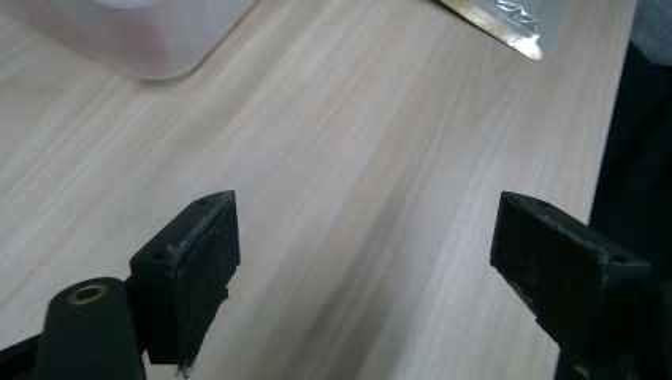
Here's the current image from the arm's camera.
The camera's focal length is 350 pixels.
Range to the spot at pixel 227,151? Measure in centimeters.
roughly 15.1cm
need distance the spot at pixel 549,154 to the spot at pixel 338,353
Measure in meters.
roughly 0.145m
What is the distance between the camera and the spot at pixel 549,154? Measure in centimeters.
roughly 17.8cm
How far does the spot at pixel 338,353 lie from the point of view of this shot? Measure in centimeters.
roughly 12.9cm
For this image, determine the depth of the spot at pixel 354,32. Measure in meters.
roughly 0.187m
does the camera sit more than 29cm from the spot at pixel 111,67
no
